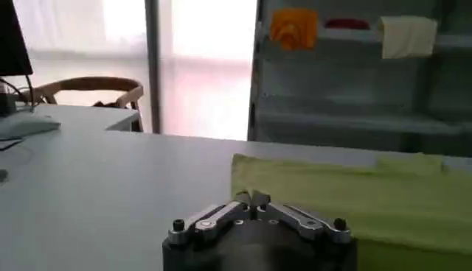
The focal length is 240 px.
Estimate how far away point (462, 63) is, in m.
1.114
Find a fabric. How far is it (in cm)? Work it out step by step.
Position in the image: (410, 31)
Edges: (383, 37), (435, 35)
Size in the image = sqrt((435 - 383)^2 + (37 - 35)^2) = 52 px
Actual size ≈ 19.5 cm
Distance from the camera = focal length * actual size / size in the image = 240 * 19.5 / 52 = 90.0 cm
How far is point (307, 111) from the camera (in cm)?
113.0
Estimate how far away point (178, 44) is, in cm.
158.8
